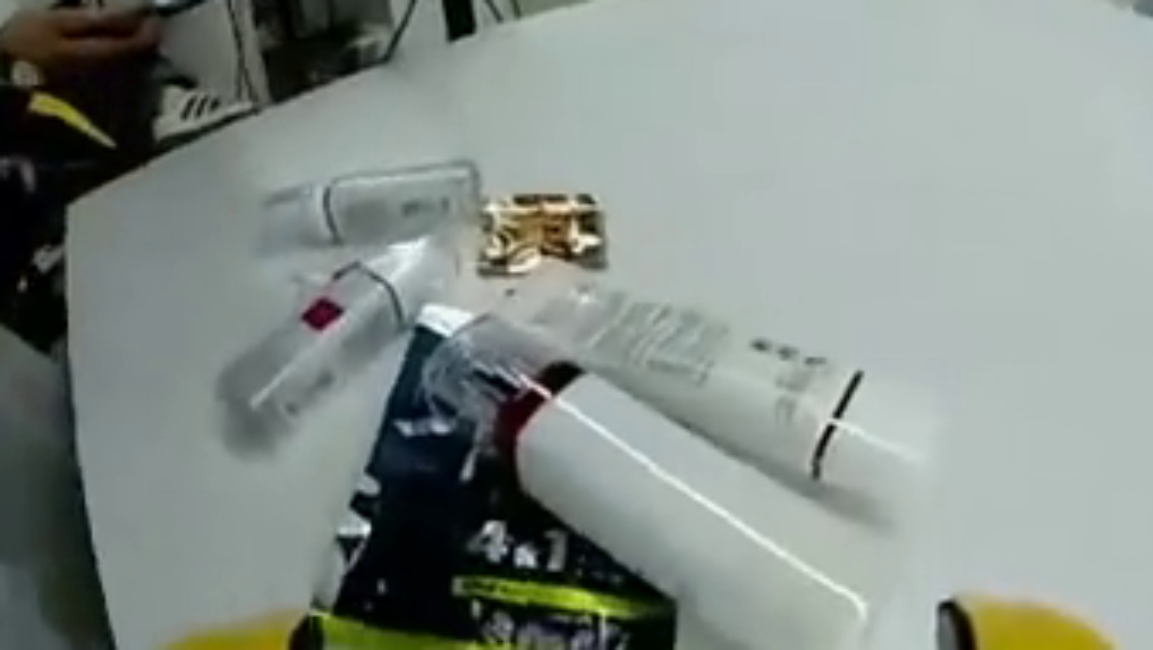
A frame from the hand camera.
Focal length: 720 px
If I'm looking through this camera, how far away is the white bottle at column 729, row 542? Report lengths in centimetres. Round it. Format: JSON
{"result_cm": 19}

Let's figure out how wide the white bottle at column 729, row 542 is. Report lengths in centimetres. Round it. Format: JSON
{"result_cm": 5}

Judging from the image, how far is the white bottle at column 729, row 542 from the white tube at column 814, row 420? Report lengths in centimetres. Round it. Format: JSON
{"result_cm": 6}

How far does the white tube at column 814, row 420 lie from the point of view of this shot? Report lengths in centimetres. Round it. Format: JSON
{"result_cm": 23}

